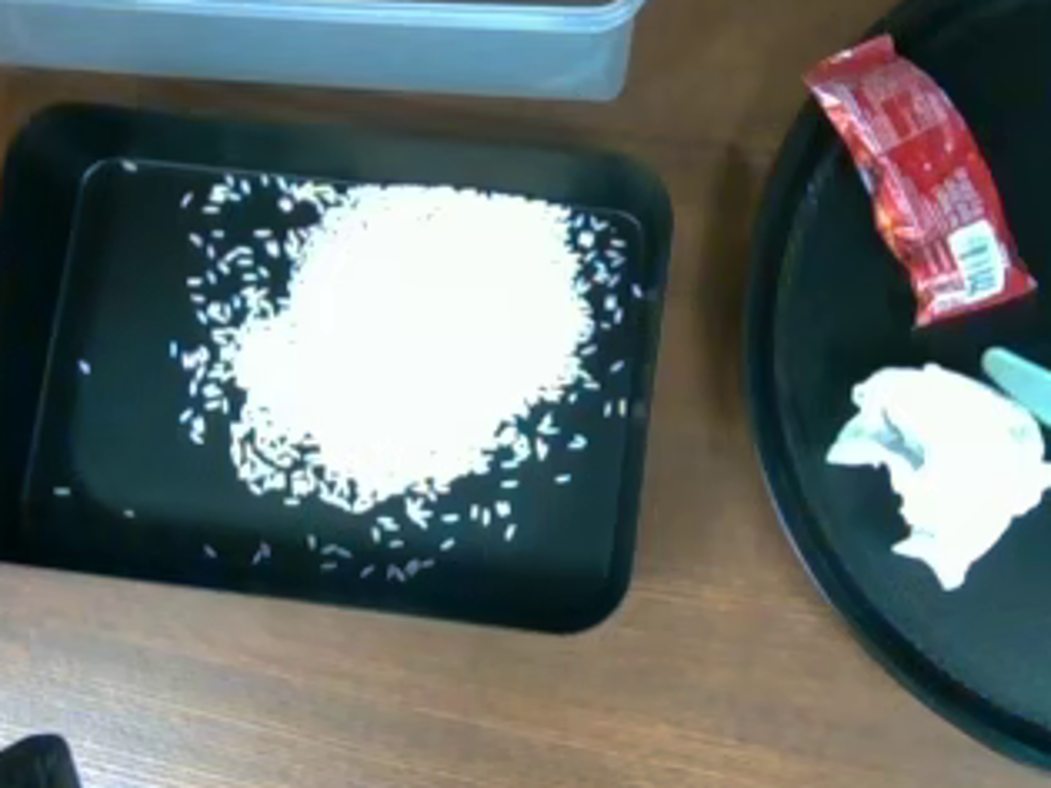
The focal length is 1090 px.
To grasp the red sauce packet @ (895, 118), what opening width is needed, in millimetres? 45mm
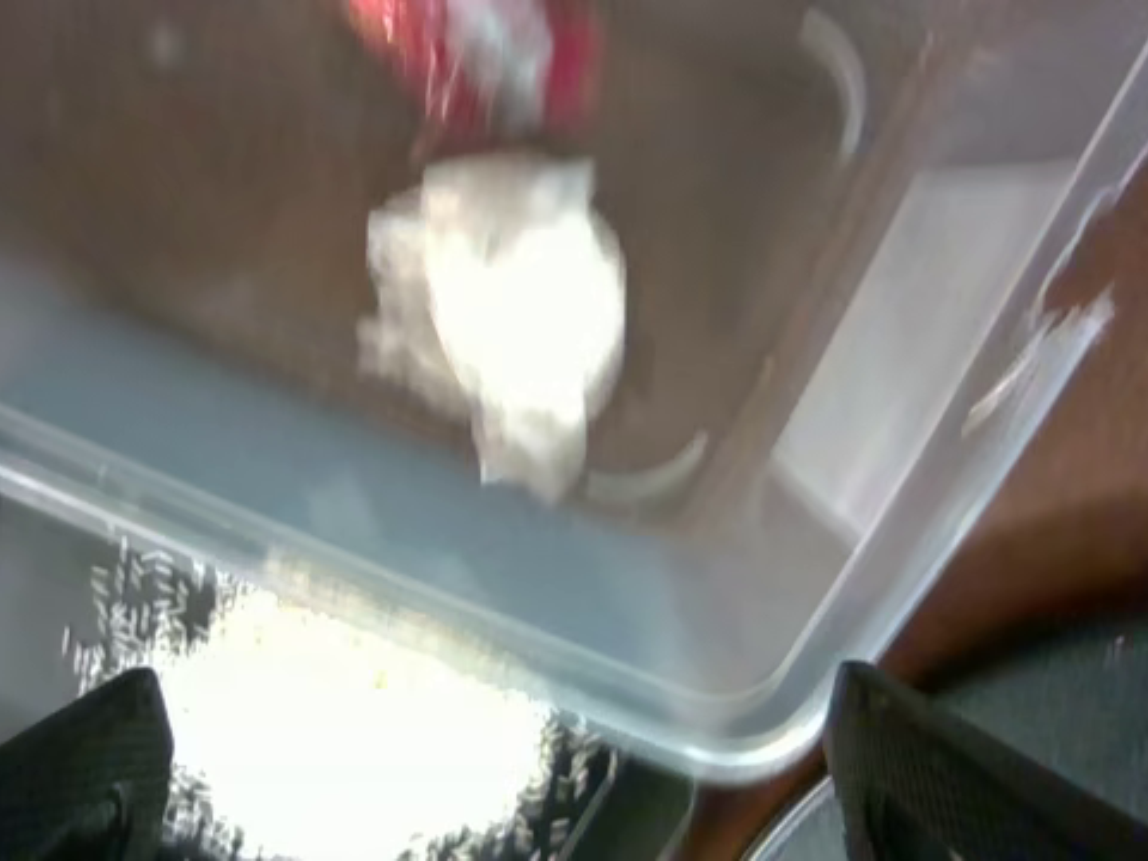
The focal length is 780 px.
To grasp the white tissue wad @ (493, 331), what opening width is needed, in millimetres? 76mm
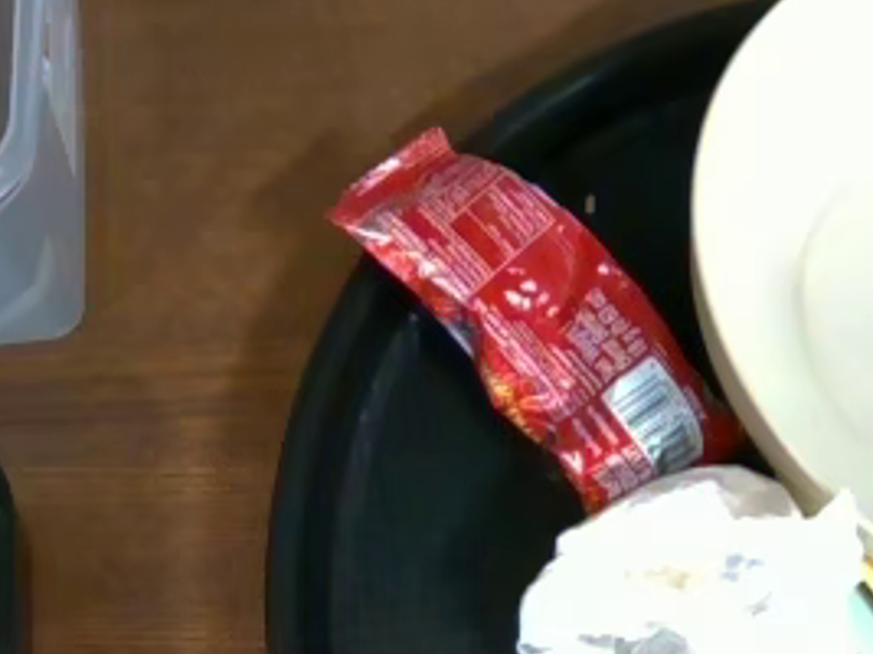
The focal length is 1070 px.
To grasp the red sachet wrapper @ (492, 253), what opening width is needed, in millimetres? 45mm
